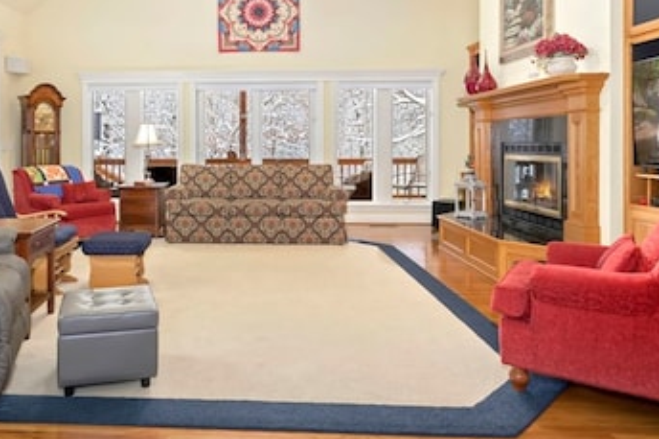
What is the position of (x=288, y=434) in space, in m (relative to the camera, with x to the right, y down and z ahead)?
(-0.18, 0.84, 2.43)

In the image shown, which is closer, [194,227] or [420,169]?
[194,227]

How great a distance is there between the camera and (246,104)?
8854 mm

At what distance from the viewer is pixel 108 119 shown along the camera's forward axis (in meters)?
8.69

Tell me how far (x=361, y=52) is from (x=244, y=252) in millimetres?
4185

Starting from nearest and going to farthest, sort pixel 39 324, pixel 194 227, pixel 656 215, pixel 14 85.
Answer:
1. pixel 39 324
2. pixel 656 215
3. pixel 194 227
4. pixel 14 85

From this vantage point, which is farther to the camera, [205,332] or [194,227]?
[194,227]

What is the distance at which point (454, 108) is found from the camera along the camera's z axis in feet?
30.0

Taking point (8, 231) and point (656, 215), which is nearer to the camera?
point (8, 231)

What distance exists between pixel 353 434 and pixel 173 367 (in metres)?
1.05

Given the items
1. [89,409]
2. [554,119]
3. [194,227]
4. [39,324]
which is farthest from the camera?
[194,227]

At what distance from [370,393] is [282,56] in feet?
22.6

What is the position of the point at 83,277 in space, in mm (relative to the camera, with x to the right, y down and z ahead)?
(-2165, 508, 4917)

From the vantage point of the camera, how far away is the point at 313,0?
8734 mm

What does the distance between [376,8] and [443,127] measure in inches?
81.5

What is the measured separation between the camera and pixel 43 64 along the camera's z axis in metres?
8.35

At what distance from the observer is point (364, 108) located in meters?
9.11

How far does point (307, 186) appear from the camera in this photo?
22.9 ft

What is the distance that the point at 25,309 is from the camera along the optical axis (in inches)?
110

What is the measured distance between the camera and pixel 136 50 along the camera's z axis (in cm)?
850

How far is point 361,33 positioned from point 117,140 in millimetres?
4140

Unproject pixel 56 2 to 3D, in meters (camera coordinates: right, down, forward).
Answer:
(-4.23, -3.36, 8.24)

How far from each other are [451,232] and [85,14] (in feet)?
20.6
